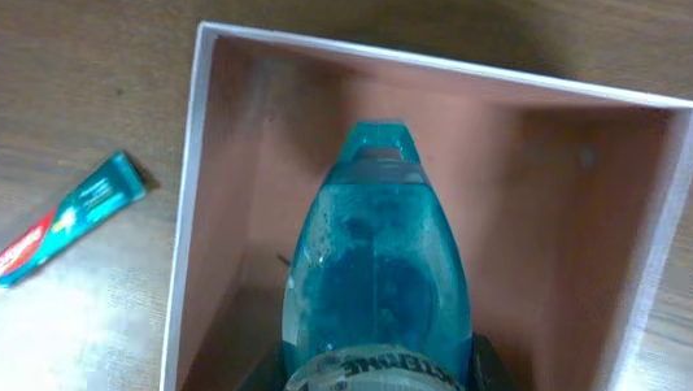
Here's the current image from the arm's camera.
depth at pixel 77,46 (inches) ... 10.8
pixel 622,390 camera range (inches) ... 10.1
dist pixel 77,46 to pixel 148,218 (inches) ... 4.7
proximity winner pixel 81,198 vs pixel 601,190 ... pixel 601,190
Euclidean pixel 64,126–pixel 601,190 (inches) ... 12.9
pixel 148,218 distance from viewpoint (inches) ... 11.1
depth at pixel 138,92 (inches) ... 10.8
